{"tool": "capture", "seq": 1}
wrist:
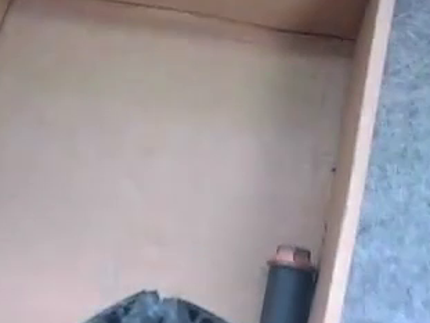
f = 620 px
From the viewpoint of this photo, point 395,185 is 266 millimeters away.
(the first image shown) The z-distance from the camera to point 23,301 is 283 millimeters.
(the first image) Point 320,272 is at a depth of 245 millimeters.
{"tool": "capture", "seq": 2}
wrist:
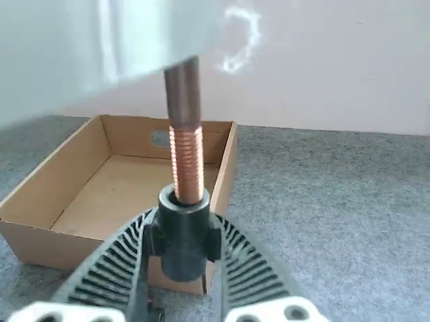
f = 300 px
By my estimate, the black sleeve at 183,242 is 105 millimeters from the camera.
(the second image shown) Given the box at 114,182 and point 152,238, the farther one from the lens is the box at 114,182.
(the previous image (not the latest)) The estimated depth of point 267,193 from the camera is 276 millimeters.
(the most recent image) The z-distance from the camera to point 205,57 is 425 millimeters.
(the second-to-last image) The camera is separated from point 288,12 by 281 millimeters.
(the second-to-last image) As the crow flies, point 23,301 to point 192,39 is 144 millimeters.
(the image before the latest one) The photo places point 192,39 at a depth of 303 millimeters.
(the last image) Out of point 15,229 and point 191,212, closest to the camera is point 191,212.
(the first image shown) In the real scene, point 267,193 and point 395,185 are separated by 55 millimeters, point to point.
